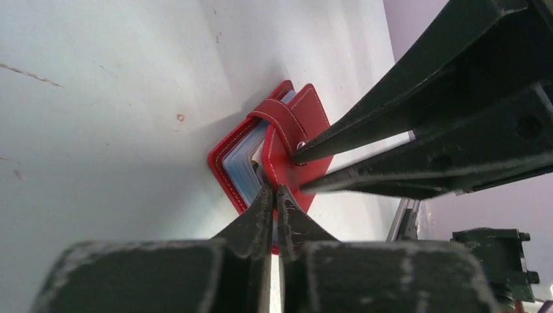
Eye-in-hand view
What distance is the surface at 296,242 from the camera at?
About 0.075 m.
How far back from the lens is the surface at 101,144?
About 0.108 m.
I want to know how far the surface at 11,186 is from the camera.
About 0.086 m.
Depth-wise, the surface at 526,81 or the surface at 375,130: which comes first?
The surface at 526,81.
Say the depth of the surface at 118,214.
About 0.110 m.
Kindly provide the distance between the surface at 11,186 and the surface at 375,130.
About 0.155 m.
